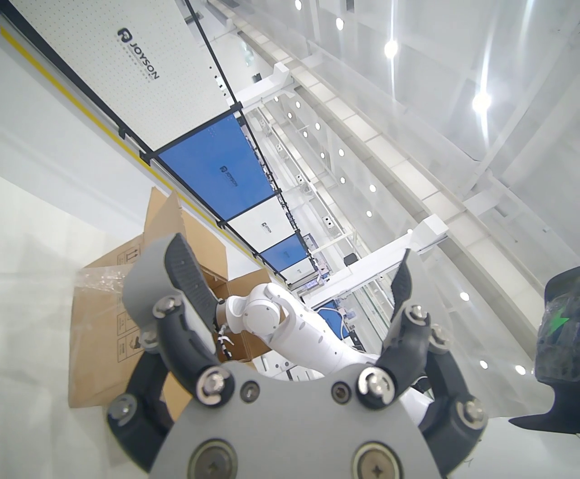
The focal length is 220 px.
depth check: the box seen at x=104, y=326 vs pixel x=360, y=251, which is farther Pixel x=360, y=251
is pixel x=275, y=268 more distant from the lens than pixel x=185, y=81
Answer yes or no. Yes
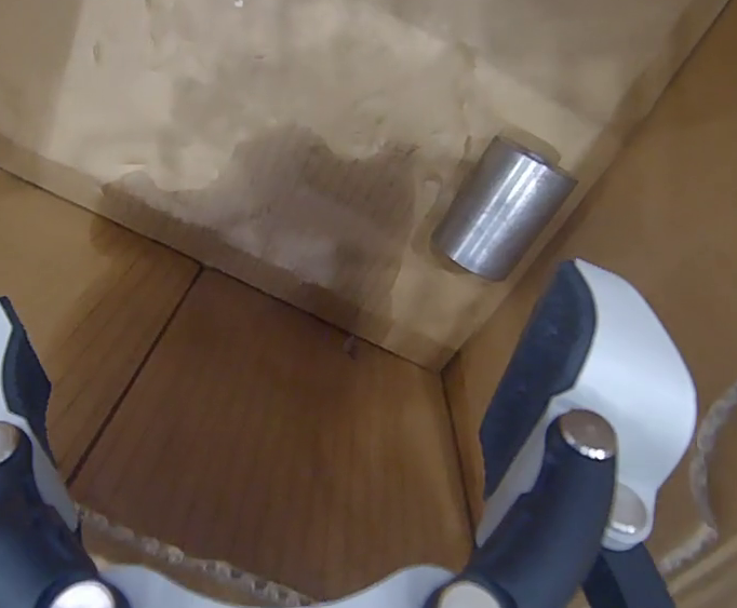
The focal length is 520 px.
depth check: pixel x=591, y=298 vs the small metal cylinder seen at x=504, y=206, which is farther The small metal cylinder seen at x=504, y=206
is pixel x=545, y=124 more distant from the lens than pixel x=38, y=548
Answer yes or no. Yes
